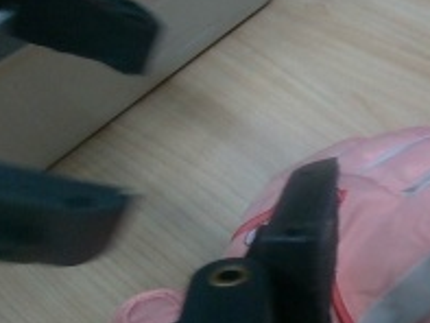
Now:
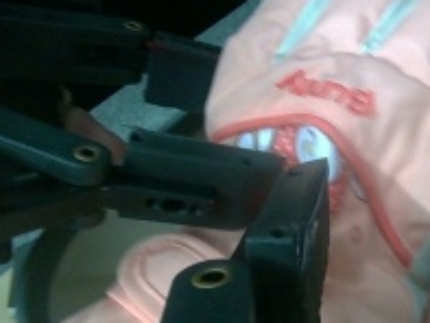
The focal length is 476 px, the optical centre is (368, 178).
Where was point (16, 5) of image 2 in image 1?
moved
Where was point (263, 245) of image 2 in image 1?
on the gripper
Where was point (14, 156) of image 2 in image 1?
out of view
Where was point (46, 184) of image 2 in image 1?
out of view
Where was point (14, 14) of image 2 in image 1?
out of view
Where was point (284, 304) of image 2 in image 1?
on the gripper
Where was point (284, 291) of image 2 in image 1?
on the gripper
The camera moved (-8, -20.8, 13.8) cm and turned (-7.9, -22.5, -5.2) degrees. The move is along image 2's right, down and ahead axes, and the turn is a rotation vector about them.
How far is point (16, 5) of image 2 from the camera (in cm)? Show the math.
Match in image 1: it moved, so can't triangulate
Estimated depth ~ 14.0 cm
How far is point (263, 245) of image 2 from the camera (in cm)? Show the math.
Match in image 1: it moves with the camera, so can't triangulate
Estimated depth ~ 6.8 cm
